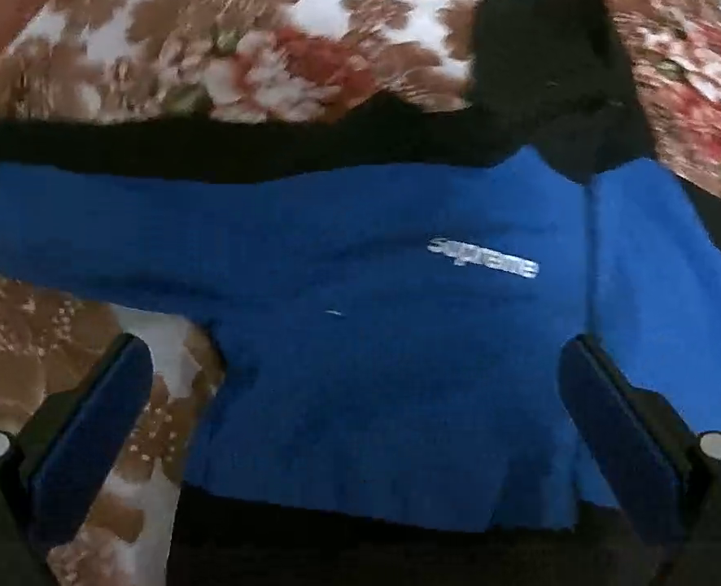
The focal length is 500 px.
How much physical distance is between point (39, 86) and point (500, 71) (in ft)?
1.687

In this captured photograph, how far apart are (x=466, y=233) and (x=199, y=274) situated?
0.727ft

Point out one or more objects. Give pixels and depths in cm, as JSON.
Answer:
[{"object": "blanket", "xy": [195, 19], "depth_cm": 49.8}]

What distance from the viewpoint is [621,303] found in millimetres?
410

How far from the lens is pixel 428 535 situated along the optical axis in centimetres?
32.7

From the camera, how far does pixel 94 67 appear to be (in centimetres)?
46.2

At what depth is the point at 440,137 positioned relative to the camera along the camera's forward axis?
431 millimetres

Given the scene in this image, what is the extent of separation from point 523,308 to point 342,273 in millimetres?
153

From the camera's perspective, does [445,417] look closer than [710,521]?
No

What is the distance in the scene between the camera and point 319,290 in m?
0.387

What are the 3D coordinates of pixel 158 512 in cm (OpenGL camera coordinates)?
(-14.4, -16.6, -32.2)

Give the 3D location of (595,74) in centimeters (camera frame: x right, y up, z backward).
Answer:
(26.1, 23.0, -46.8)

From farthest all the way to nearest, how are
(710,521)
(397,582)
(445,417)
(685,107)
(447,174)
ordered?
1. (685,107)
2. (447,174)
3. (445,417)
4. (397,582)
5. (710,521)

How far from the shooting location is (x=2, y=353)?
34.6 centimetres

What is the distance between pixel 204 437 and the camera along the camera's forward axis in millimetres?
332

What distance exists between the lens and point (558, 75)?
1.517 ft

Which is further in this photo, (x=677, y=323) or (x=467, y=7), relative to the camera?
(x=467, y=7)

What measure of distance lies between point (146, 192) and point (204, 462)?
0.762ft
